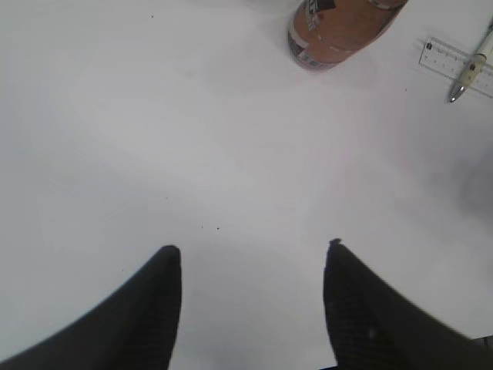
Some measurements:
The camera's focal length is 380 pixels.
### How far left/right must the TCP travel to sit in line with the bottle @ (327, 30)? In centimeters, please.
Right 5.3 cm

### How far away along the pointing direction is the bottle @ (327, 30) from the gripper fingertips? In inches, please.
7.1 in

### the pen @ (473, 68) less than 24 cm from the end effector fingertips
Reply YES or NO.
NO

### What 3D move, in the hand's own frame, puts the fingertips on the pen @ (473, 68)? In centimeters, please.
Right 20.8 cm, up 3.4 cm, forward 26.9 cm

